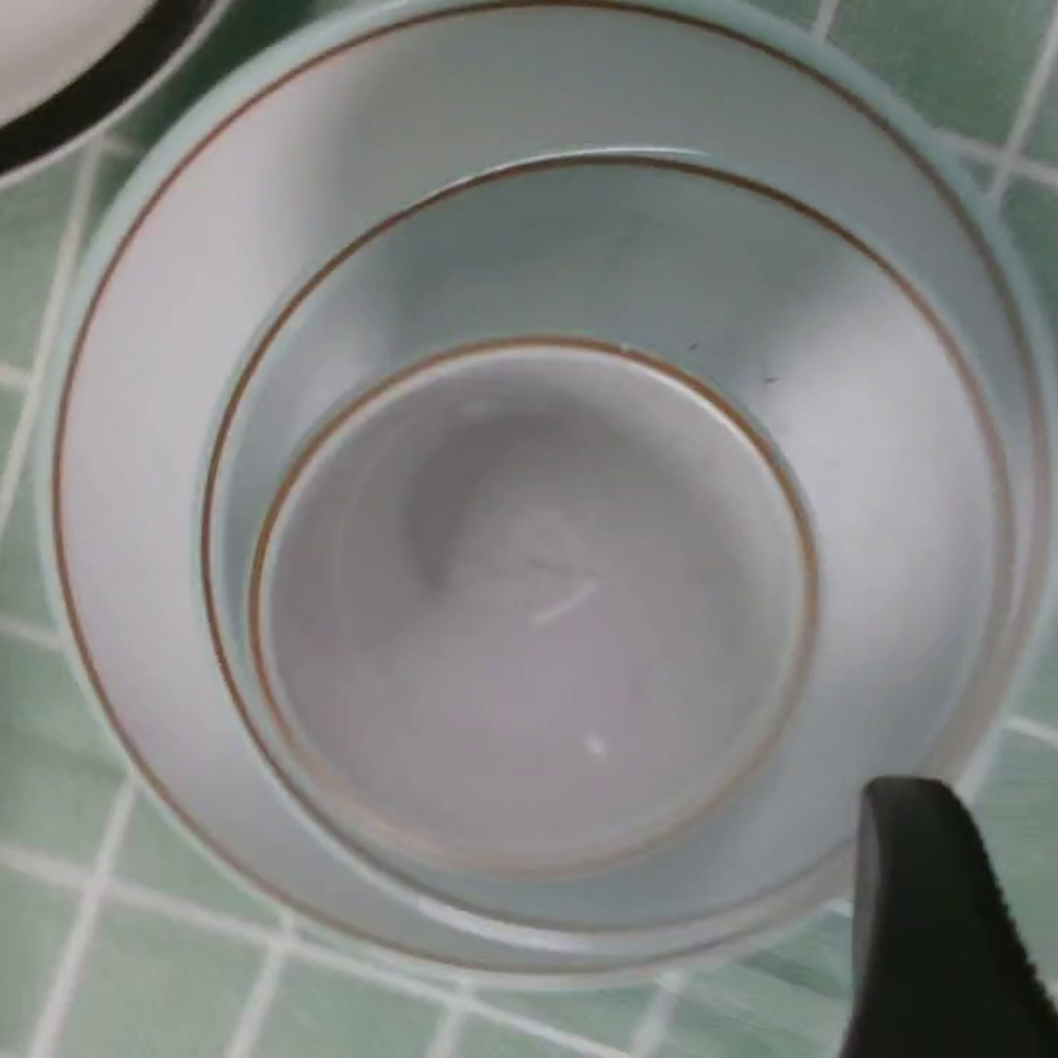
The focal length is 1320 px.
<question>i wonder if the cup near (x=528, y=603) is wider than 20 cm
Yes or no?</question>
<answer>no</answer>
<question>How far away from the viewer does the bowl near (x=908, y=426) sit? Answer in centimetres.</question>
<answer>23.0 cm</answer>
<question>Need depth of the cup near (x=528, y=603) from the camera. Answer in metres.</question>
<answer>0.245 m</answer>
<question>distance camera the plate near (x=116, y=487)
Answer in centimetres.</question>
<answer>23.0 cm</answer>
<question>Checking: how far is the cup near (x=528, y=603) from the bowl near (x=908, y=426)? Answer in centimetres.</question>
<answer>7.6 cm</answer>
